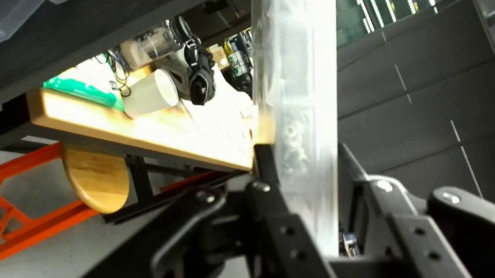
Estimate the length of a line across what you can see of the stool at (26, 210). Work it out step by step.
True span ≈ 28.5 cm
Opposite edges: (5, 162), (40, 241)
Apparent span = sqrt((40 - 5)^2 + (241 - 162)^2) = 86 px
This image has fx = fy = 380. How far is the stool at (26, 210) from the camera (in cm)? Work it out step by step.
Depth = focal length * true span / apparent span = 380 * 28.5 / 86 = 125.9 cm
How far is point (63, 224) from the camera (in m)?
1.211
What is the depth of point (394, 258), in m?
0.097
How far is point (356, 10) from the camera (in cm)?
557.2
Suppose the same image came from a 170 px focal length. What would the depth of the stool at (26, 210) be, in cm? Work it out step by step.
Depth = focal length * true span / apparent span = 170 * 28.5 / 86 = 56.3 cm
